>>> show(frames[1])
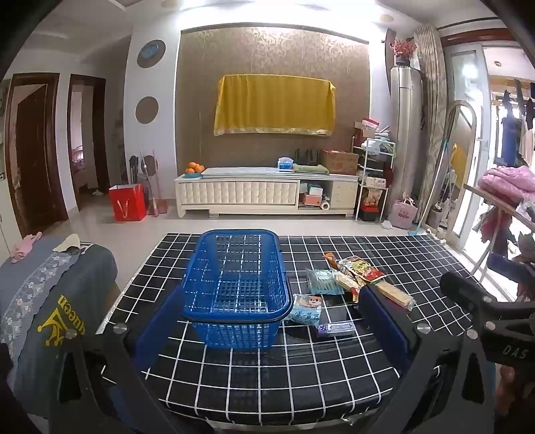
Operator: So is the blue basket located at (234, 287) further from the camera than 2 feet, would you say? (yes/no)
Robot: No
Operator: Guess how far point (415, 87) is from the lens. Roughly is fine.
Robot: 4 feet
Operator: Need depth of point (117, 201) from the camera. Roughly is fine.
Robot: 5 feet
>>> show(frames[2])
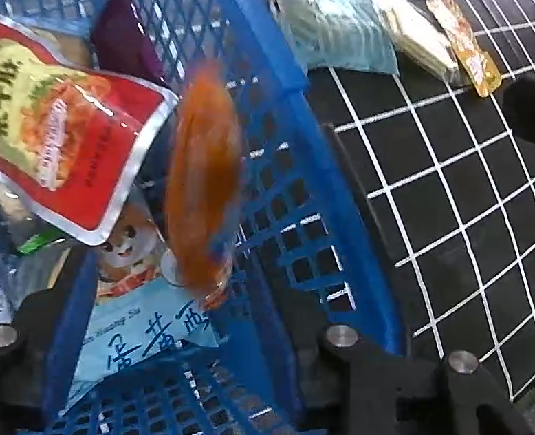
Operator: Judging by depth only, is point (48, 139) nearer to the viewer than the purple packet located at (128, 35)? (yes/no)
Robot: Yes
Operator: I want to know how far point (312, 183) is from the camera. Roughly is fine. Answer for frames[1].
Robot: 6 feet
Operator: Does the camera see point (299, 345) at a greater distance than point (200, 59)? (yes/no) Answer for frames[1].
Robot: No
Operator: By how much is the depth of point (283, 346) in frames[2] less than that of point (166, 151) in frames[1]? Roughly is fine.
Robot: 6 feet
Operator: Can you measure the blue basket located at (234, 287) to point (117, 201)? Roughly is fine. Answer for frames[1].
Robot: 6 feet
